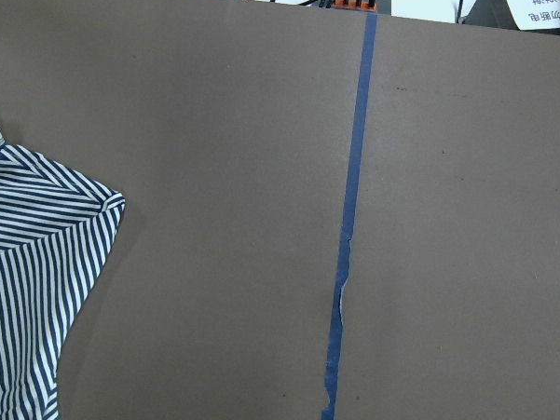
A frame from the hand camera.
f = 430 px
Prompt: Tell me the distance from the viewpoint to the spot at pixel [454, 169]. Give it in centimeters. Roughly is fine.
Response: Around 37 cm.

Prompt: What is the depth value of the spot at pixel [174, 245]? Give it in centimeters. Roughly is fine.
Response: Around 35 cm.

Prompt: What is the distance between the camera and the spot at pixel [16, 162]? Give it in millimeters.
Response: Around 365 mm.

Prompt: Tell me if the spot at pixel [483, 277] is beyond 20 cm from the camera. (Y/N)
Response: Y.

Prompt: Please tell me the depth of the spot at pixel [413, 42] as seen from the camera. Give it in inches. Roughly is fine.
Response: Around 16 in.

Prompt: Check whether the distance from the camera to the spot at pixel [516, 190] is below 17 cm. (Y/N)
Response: N.

